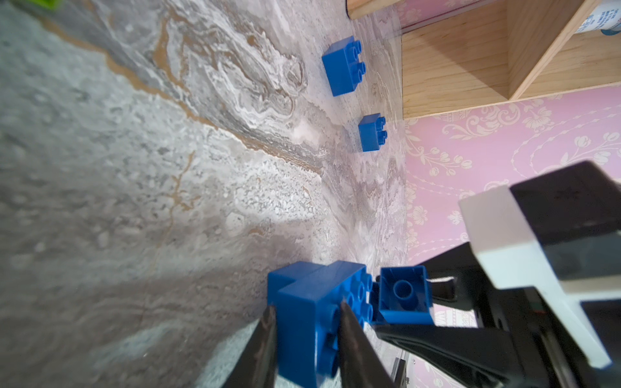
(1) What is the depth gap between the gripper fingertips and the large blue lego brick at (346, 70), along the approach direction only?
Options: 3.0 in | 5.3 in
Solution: 5.3 in
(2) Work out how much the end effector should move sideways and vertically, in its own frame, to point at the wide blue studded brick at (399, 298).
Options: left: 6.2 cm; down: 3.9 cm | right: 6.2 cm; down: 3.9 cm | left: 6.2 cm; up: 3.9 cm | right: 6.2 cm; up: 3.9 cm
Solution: right: 6.2 cm; down: 3.9 cm
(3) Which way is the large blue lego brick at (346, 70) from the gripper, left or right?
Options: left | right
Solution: right
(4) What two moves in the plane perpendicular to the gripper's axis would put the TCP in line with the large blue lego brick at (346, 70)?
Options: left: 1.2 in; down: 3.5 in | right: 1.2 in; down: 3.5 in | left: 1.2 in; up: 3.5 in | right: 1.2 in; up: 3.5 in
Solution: right: 1.2 in; up: 3.5 in
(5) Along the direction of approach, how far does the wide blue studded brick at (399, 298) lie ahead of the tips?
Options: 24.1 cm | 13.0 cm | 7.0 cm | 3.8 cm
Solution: 3.8 cm
